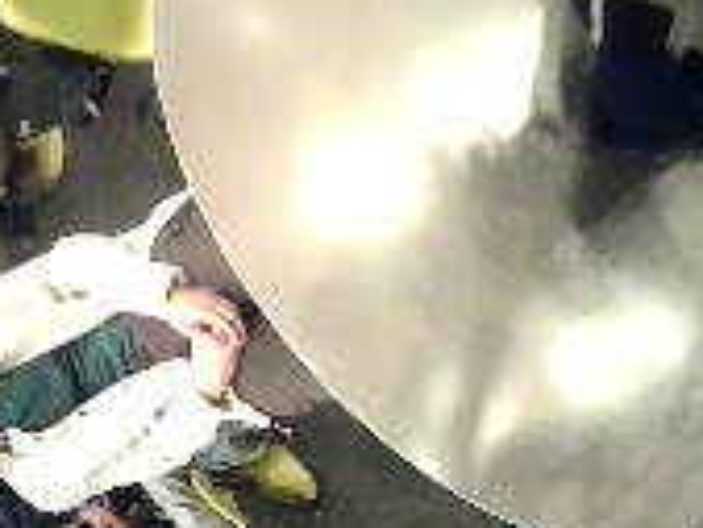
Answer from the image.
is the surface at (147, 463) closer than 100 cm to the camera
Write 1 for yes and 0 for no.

1

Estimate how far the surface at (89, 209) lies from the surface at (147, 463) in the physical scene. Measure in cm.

Approx. 184.1 cm.

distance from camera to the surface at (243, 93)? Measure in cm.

Approx. 17.2 cm.

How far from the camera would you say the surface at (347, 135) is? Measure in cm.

Approx. 15.5 cm.

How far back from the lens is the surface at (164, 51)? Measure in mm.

Approx. 188 mm.

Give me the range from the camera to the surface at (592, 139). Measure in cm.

Approx. 11.5 cm.

